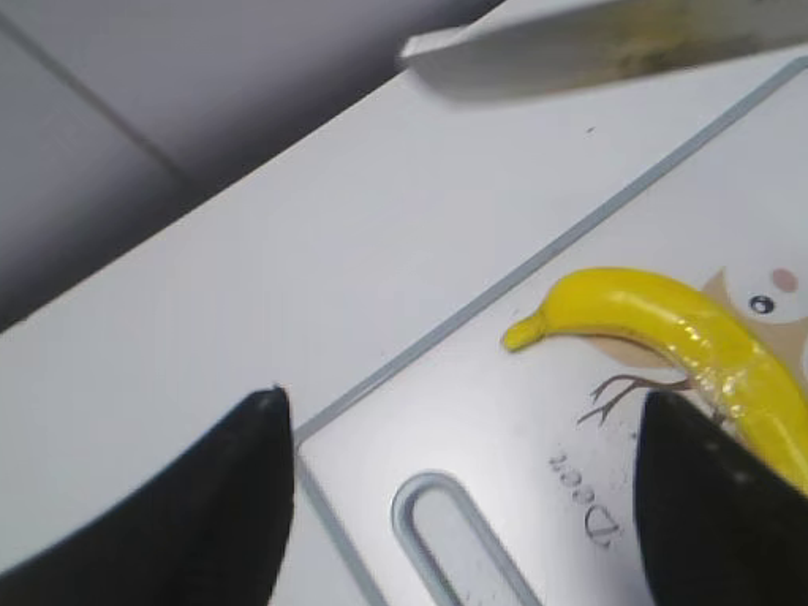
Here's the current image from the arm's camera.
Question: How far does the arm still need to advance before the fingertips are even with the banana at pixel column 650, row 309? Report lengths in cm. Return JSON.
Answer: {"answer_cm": 23}

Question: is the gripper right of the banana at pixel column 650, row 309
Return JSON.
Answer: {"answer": false}

